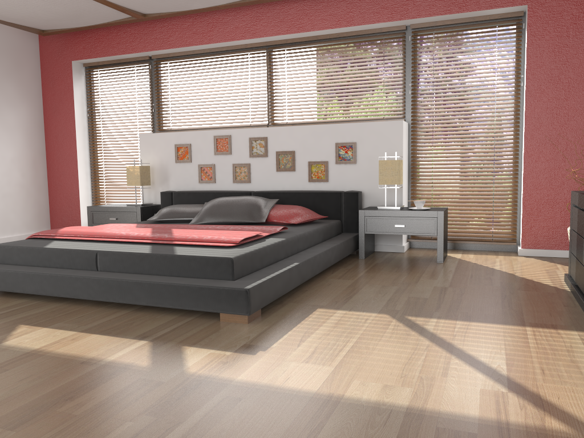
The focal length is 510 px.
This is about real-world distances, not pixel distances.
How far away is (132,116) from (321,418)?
5.13 metres

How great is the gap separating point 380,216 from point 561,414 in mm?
3134

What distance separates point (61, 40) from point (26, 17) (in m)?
0.98

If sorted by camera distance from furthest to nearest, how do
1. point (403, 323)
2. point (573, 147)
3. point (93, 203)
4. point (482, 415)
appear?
point (93, 203) > point (573, 147) > point (403, 323) > point (482, 415)

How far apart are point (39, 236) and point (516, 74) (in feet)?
13.4

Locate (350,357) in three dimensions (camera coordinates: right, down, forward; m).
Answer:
(0.24, 0.57, 2.08)

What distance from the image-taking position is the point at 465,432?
1476 millimetres

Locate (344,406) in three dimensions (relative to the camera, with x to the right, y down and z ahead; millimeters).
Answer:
(170, 613, 1649)

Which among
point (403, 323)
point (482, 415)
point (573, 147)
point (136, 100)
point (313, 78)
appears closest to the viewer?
point (482, 415)

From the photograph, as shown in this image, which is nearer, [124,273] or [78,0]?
[124,273]

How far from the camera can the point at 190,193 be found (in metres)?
5.22

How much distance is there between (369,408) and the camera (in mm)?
1634

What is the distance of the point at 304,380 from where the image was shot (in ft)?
6.10

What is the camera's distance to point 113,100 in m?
6.02

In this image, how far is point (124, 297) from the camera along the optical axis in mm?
2796

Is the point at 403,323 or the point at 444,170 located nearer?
the point at 403,323

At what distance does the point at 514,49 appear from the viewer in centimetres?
442

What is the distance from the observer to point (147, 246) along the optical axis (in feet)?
10.5

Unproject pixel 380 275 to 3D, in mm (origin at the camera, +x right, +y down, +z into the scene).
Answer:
(642, 411, 3660)

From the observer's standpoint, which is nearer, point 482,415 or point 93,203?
point 482,415

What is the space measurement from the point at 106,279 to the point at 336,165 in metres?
2.60

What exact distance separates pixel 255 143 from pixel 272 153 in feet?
0.71

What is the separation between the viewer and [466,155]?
4.65 metres
